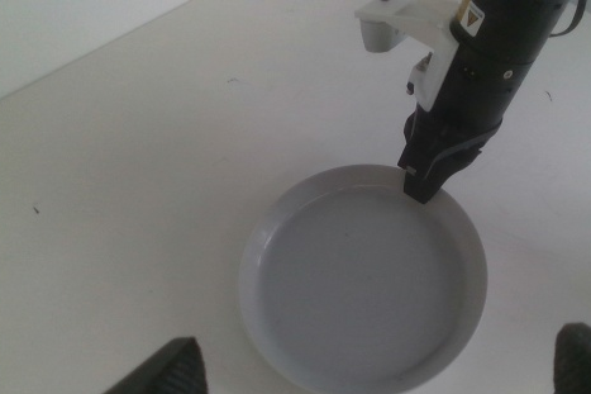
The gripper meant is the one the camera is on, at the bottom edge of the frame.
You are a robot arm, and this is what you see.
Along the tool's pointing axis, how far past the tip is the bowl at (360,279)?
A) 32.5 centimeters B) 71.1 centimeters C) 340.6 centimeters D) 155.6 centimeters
A
